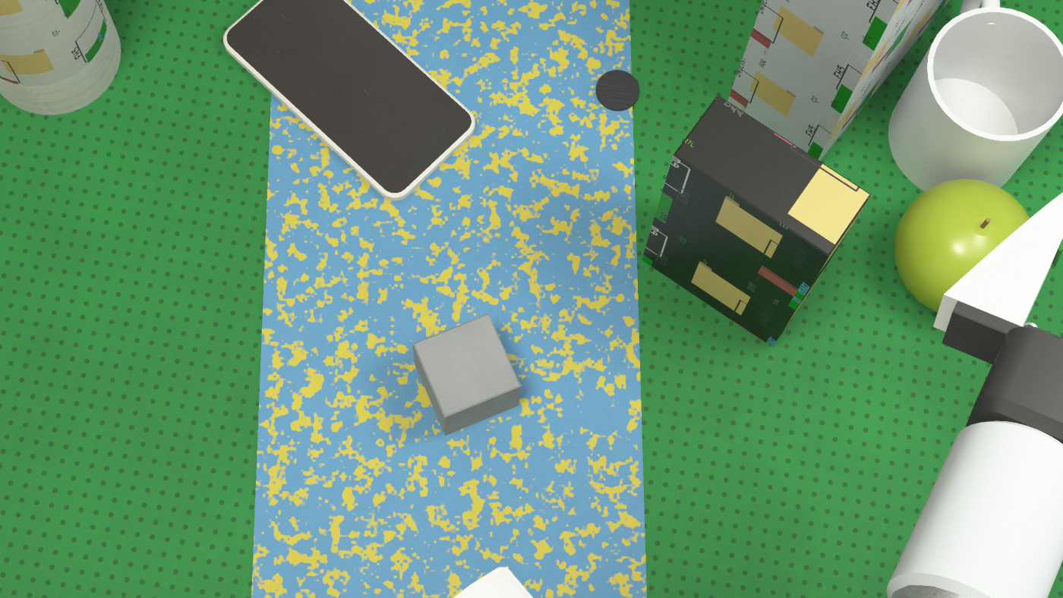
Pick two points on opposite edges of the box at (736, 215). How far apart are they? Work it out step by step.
True span: about 8.9 cm
Edges: (668, 171), (823, 271)
Span in the image = sqrt((823 - 668)^2 + (271 - 171)^2) = 184 px
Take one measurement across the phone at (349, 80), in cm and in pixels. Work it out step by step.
True span: about 7.0 cm
Edges: (308, 126), (389, 38)
Span in the image = sqrt((389 - 308)^2 + (126 - 38)^2) = 120 px
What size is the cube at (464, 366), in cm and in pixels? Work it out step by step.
True span: about 5.3 cm
Edges: (449, 329), (485, 418)
Span in the image = sqrt((485 - 449)^2 + (418 - 329)^2) = 96 px
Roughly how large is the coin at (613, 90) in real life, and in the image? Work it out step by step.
True span: about 2.5 cm
Edges: (595, 90), (638, 90)
Span in the image = 638 - 595 = 43 px
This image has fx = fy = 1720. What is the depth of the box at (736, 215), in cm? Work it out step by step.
Depth = focal length * true span / span in the image = 1720 * 8.9 / 184 = 83.2 cm
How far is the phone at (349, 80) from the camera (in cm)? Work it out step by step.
Depth = focal length * true span / span in the image = 1720 * 7.0 / 120 = 100.3 cm
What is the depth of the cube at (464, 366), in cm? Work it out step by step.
Depth = focal length * true span / span in the image = 1720 * 5.3 / 96 = 95.0 cm
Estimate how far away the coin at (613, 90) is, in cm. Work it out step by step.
Depth = focal length * true span / span in the image = 1720 * 2.5 / 43 = 100.0 cm
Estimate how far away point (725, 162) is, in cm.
81.8
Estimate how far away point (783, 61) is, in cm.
90.9
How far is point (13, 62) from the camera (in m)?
0.915
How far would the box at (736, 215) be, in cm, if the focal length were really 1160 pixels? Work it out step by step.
Depth = focal length * true span / span in the image = 1160 * 8.9 / 184 = 56.1 cm
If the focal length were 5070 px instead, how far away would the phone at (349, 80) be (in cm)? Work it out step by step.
Depth = focal length * true span / span in the image = 5070 * 7.0 / 120 = 295.8 cm
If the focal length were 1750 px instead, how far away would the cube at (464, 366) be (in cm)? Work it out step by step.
Depth = focal length * true span / span in the image = 1750 * 5.3 / 96 = 96.6 cm
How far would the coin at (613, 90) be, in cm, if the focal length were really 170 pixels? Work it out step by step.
Depth = focal length * true span / span in the image = 170 * 2.5 / 43 = 9.9 cm
